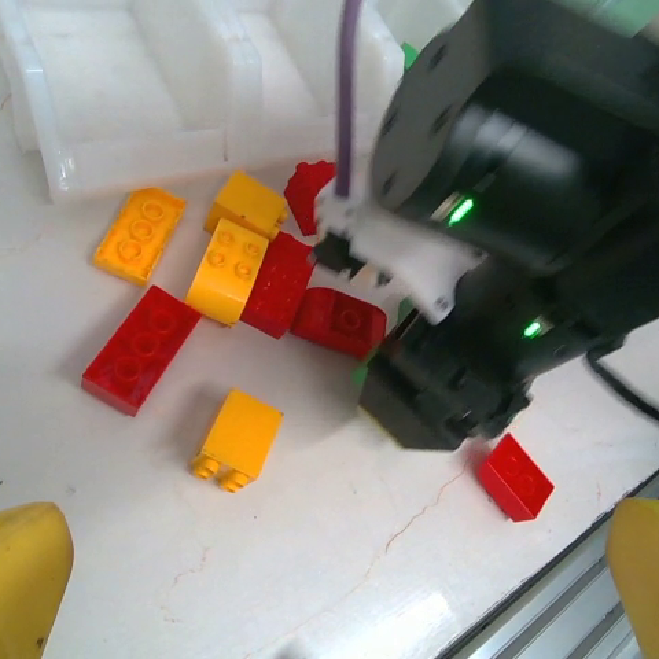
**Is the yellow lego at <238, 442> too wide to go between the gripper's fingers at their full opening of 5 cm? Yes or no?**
no

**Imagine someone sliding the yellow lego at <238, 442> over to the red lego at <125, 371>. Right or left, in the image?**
left

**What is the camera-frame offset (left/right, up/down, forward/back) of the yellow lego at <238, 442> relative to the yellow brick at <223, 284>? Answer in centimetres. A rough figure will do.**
1 cm to the right, 8 cm down, 2 cm back

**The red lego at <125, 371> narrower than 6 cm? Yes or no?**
yes

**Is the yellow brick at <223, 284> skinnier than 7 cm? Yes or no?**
yes

